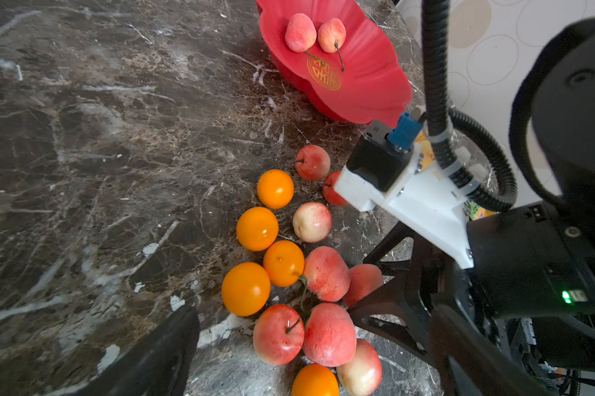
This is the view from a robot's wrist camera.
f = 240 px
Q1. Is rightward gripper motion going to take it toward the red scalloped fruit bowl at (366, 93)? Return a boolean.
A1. True

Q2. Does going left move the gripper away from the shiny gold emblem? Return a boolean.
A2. True

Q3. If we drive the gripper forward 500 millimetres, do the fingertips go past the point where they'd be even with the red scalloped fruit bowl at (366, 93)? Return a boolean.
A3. True

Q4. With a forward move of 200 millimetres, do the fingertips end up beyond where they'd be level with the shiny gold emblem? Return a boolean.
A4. False

